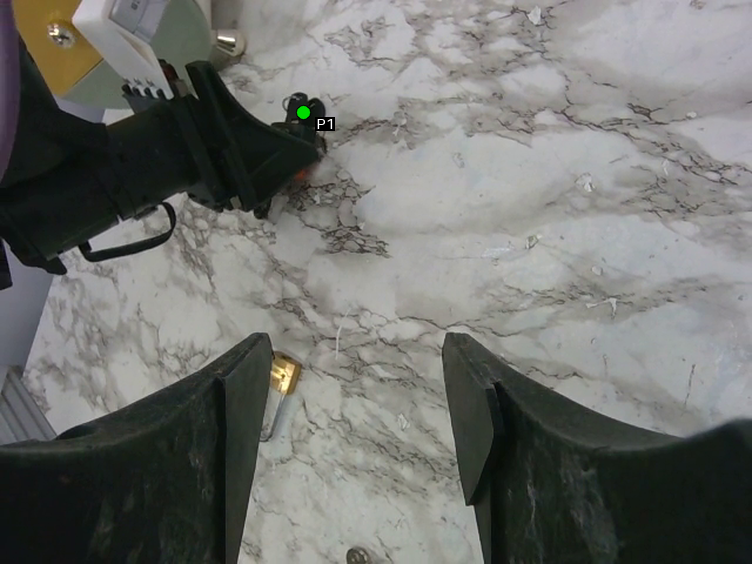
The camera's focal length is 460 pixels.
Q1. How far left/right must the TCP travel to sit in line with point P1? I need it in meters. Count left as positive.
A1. +0.051

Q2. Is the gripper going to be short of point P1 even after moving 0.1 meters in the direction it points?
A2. yes

